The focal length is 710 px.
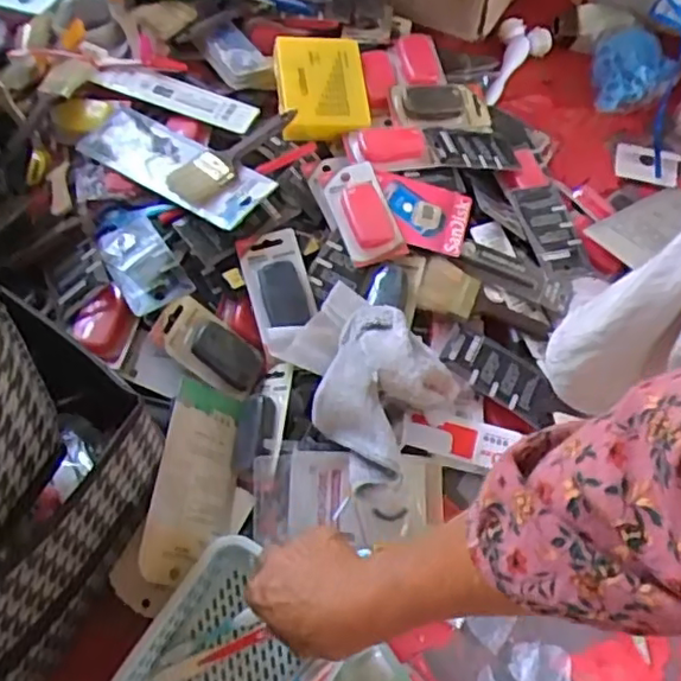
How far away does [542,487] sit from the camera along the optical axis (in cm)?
31.8

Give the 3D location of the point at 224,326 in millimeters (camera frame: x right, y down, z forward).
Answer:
(-103, -12, 630)

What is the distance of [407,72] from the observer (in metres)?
0.78

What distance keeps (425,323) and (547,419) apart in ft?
0.48

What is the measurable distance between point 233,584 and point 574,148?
2.022ft

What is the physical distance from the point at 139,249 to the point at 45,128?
8.44 inches

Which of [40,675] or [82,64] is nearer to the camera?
[40,675]

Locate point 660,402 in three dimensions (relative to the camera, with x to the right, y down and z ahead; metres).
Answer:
(0.121, 0.024, 0.269)

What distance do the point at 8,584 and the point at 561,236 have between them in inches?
22.62

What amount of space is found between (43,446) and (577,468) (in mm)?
333

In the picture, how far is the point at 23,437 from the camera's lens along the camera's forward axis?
427 millimetres

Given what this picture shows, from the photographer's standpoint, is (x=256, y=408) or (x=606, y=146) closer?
(x=256, y=408)

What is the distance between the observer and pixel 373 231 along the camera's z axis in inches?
26.17

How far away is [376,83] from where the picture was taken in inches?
29.63

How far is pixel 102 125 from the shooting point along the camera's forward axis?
742mm

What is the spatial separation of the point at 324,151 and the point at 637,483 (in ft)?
1.78

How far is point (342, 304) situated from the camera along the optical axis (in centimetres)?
63.3

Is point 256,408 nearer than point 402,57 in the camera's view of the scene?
Yes

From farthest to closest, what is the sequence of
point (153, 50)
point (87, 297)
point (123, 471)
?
point (153, 50) > point (87, 297) > point (123, 471)

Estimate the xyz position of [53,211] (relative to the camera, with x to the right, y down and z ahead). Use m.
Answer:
(-0.265, -0.119, 0.656)

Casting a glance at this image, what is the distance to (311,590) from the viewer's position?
0.44 m

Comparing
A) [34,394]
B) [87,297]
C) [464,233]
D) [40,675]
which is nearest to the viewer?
[34,394]

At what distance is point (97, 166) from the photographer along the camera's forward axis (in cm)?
69.0
